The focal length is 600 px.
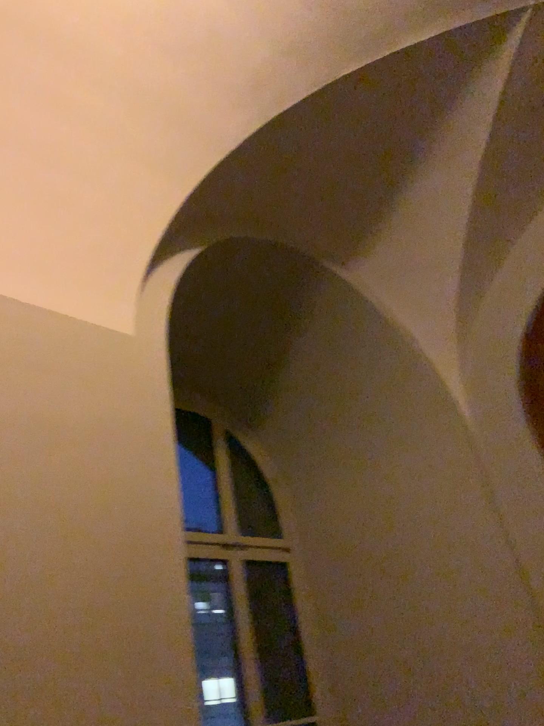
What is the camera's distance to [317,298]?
13.2 ft

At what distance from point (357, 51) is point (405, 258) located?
1457 millimetres

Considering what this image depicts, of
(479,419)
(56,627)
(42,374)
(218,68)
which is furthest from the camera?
(479,419)

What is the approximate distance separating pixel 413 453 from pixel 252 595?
154 cm

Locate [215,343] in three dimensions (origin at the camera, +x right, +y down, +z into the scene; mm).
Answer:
(-379, -85, 4129)

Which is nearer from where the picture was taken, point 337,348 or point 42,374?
point 42,374

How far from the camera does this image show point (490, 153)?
360 centimetres

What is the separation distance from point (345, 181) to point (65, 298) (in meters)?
2.01

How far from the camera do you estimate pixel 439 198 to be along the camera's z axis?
12.4 feet

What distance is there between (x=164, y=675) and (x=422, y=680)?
2.35m

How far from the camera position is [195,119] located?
2.64 metres

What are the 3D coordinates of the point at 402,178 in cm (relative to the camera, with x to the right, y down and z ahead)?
(80, -107, 365)

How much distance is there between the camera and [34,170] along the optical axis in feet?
7.33

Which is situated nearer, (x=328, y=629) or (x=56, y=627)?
(x=56, y=627)

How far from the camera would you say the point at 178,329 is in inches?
152

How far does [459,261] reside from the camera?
4027 mm

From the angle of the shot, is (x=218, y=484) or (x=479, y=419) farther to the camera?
(x=218, y=484)

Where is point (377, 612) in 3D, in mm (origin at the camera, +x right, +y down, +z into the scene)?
(671, 1623, 3812)

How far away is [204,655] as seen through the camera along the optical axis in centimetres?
436

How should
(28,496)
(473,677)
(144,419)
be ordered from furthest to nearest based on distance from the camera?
(473,677) → (144,419) → (28,496)

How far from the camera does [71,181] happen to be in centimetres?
233

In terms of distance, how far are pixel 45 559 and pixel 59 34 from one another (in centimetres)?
185

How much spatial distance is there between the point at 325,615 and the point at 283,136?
3018 millimetres
